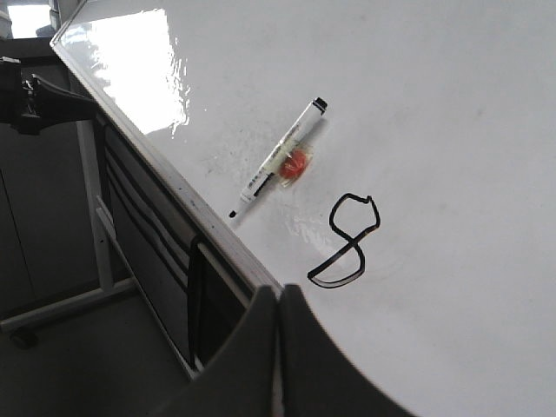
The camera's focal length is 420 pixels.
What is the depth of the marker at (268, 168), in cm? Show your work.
Real span ≈ 14.1 cm
Edge pixels: (230, 217), (323, 100)
Span in the image = √((323 − 230)² + (217 − 100)²) = 149 px
Distance = focal length × real span / span in the image = 420 × 14.1 / 149 = 39.7 cm
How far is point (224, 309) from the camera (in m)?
0.594
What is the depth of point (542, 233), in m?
0.272
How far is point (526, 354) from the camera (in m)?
0.254
